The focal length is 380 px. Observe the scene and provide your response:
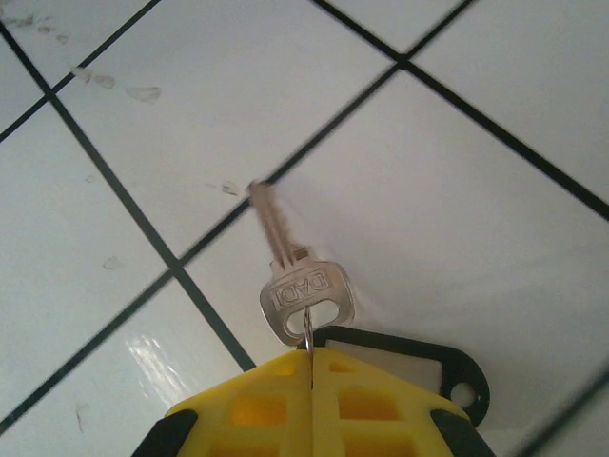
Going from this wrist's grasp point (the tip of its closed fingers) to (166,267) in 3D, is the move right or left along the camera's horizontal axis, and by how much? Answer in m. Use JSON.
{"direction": "left", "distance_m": 0.047}

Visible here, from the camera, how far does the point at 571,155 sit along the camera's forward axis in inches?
4.10

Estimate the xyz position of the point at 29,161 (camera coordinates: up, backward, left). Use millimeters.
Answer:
(28, -148, 109)

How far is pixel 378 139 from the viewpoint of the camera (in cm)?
11.8

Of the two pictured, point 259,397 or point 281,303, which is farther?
point 281,303

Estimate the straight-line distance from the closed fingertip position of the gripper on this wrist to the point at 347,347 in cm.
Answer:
1.4

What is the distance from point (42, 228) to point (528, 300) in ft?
0.529

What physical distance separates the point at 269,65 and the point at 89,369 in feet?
0.390

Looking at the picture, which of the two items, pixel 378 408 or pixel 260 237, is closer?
pixel 378 408

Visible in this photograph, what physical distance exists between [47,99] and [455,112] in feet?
0.522

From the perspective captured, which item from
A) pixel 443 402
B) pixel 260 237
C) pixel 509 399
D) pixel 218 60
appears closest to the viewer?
pixel 443 402

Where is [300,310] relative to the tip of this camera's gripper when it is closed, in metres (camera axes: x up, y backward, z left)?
(0.013, -0.012, 0.003)

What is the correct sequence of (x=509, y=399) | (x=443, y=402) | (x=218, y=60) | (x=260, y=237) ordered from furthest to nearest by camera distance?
(x=218, y=60), (x=260, y=237), (x=509, y=399), (x=443, y=402)

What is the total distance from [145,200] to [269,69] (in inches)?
2.52

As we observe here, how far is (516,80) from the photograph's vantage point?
11.3 centimetres

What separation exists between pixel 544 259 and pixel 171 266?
10.9 centimetres

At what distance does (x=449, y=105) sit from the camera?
116mm

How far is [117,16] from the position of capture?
0.519 feet

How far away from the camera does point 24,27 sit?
169 millimetres

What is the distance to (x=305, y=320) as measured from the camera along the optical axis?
0.104 metres

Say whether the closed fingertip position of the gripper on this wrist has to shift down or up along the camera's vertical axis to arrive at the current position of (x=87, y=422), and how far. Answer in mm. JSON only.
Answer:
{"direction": "down", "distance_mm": 24}

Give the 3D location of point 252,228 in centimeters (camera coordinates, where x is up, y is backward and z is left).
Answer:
(0.1, -11.9, 1.6)

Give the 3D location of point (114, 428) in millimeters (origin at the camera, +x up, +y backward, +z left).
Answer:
(-59, -112, 57)

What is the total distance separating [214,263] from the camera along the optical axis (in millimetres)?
119

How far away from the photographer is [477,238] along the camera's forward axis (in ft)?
0.340

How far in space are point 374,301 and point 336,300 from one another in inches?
0.46

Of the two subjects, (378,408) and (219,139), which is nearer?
(378,408)
